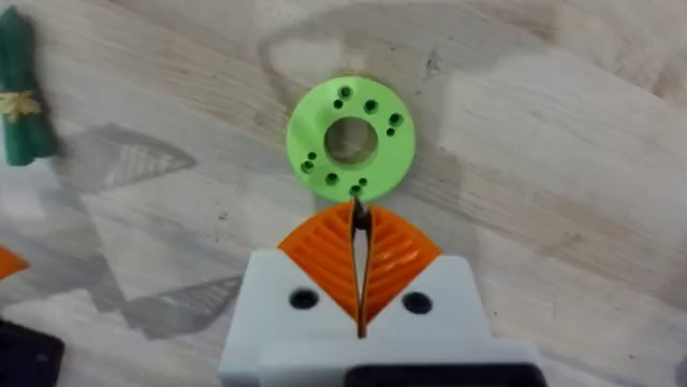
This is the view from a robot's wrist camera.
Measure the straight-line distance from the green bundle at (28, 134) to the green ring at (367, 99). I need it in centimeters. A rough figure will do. 23 centimeters
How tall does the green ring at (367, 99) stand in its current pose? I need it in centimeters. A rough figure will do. 2 centimeters
